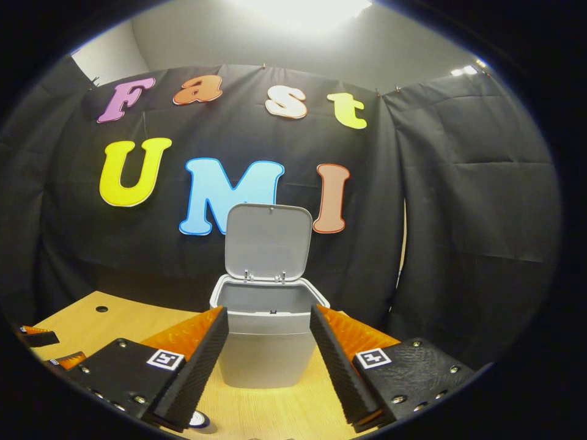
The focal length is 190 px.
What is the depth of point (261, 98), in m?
0.643
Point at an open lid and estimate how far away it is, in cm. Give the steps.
Position in the image: (268, 242)
Edges: (225, 240), (309, 245)
Span in pixels = √((309 − 225)² + (245 − 240)²) = 84 px
Real span ≈ 18.7 cm
Distance = focal length × real span ÷ span in pixels = 190 × 18.7 ÷ 84 = 42.3 cm
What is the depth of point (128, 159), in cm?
54.2
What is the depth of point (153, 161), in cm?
56.3
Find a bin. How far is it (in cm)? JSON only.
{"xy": [267, 339], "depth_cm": 25.5}
